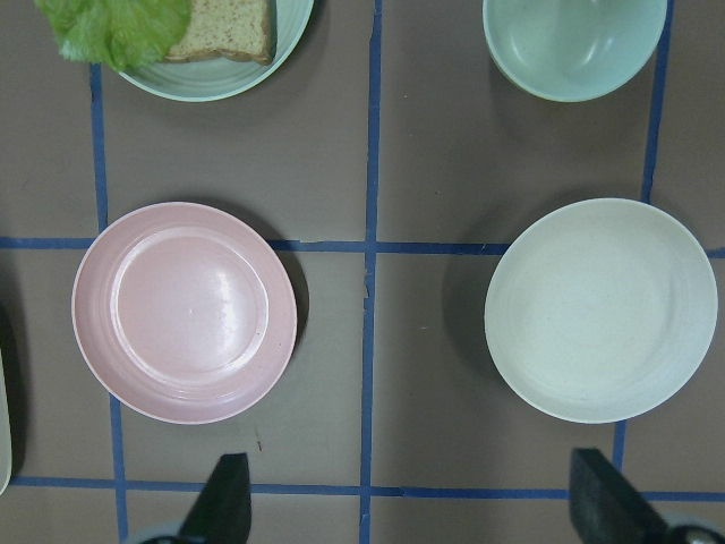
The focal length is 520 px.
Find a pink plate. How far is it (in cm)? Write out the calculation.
Position in the image: (184, 312)
Edges: (71, 313), (296, 313)
Size in pixels = 296 - 71 = 225 px
Actual size ≈ 20.3 cm
Distance = focal length · actual size / size in pixels = 520 · 20.3 / 225 = 46.9 cm
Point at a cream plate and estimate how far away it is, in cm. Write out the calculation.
Position in the image: (600, 309)
Edges: (601, 198), (601, 423)
Size in pixels = 423 - 198 = 225 px
Actual size ≈ 20.0 cm
Distance = focal length · actual size / size in pixels = 520 · 20.0 / 225 = 46.2 cm
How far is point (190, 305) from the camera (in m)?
0.489
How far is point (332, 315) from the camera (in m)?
0.489
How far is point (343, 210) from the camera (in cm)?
47.3
